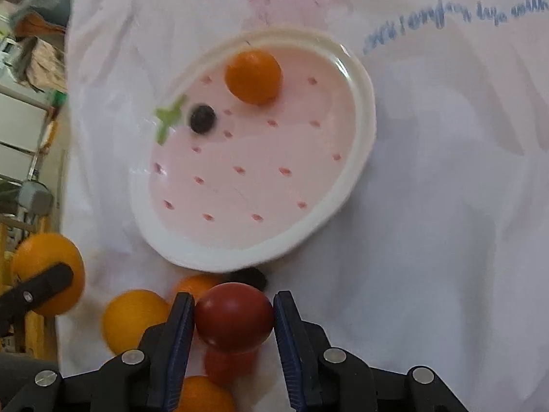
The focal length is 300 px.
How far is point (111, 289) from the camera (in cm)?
24.7
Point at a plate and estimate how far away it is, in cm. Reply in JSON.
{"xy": [227, 198], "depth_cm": 21.5}
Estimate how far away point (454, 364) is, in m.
0.10
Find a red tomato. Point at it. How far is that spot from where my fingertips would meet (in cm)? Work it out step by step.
Where the fingertips would meet: pixel (236, 307), depth ≈ 12.9 cm
Red tomato: pixel (233, 314), depth ≈ 10.4 cm
Forward = object depth - fingertip depth = 10.4 - 12.9 = -2.5 cm
Right of the fingertips ≈ -0.1 cm
Down from the fingertips ≈ -0.4 cm
Total distance = √(forward² + right² + down²) = √((-2.5)² + (-0.1)² + (-0.4)²) = 2.5 cm
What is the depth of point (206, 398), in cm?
15.4
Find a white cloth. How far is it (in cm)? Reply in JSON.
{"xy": [476, 246], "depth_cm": 10.9}
